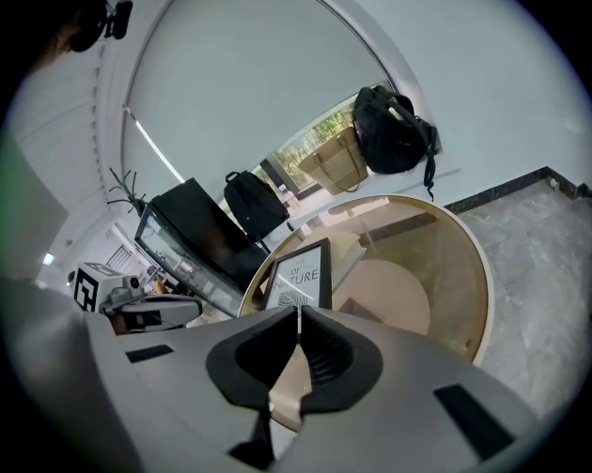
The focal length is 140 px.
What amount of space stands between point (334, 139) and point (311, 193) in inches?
19.63

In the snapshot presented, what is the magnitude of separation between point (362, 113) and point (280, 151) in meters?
0.708

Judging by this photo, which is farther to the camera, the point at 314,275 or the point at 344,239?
the point at 344,239

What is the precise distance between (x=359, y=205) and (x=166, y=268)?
1.261m

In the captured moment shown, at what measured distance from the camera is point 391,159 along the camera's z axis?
1.608ft

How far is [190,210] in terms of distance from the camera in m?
0.815

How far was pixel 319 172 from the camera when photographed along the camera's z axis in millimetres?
721

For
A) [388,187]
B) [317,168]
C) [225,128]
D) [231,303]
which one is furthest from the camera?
[231,303]

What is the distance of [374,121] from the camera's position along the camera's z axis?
0.384 m

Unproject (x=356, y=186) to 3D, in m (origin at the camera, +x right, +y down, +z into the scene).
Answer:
(0.322, -0.267, 0.699)

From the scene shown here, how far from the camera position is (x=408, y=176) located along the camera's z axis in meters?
0.540

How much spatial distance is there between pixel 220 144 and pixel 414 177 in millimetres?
1264

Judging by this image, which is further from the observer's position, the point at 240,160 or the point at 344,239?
the point at 240,160

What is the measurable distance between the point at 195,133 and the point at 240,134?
44.2cm

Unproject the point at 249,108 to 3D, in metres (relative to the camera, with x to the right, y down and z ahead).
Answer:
(-0.296, -0.813, 0.695)

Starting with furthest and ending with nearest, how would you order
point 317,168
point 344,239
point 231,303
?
1. point 231,303
2. point 317,168
3. point 344,239

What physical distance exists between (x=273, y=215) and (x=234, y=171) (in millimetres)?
507

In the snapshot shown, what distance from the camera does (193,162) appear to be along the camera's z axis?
1042 millimetres

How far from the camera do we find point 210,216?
0.926 meters

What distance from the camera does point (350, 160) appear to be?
25.21 inches

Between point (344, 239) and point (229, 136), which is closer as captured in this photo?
point (344, 239)

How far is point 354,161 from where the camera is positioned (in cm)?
64.4

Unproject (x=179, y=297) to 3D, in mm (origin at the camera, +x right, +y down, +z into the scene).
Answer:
(-157, 84, 153)
